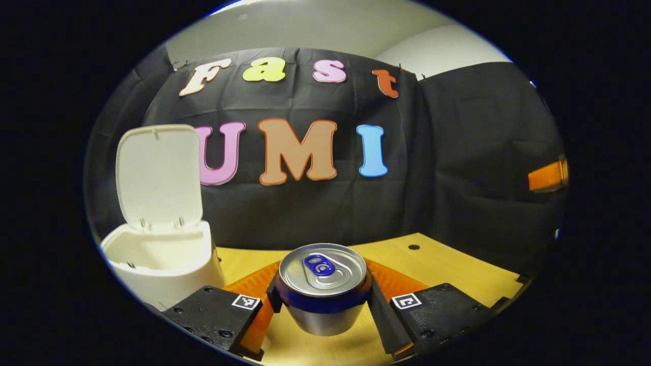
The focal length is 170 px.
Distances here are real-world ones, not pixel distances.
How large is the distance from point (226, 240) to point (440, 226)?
1.120m

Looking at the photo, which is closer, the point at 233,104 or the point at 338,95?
the point at 233,104

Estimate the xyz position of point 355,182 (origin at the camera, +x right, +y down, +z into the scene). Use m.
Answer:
(0.137, -0.010, 0.749)

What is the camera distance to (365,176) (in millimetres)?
756

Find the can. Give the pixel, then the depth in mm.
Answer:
[323, 284], 80 mm

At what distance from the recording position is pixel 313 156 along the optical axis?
67.7cm

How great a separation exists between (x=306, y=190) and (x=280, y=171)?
146mm

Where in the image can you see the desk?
[458, 269]

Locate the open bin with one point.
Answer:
(163, 254)

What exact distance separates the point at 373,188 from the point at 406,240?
1.127ft

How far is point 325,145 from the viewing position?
68.3cm

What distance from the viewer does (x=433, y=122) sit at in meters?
0.669

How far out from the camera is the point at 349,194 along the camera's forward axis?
74.7 centimetres

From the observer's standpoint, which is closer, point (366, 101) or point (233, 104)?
point (233, 104)

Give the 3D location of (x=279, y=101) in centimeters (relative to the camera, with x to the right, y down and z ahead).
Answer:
(-21.1, -42.7, 61.6)

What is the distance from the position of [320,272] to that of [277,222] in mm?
629

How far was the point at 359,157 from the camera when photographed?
739 millimetres

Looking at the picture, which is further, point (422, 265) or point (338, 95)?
point (338, 95)

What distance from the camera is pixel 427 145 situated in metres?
0.710

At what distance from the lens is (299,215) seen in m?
0.695
